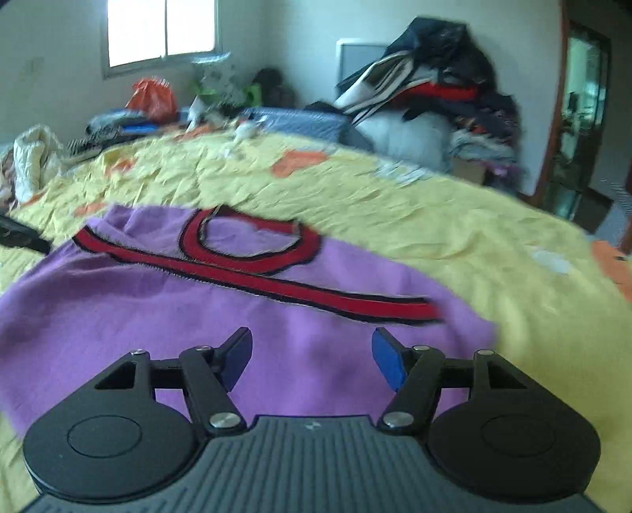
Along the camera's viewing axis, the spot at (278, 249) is 29.1 cm out.
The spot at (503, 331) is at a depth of 20.2 cm.
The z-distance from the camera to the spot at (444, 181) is 45.6 cm.
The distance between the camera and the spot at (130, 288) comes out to 24.0 cm.
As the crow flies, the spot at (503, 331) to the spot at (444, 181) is 32.8 cm.
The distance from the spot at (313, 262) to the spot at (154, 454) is 24.0 cm.
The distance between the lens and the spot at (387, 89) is 142.7 cm.
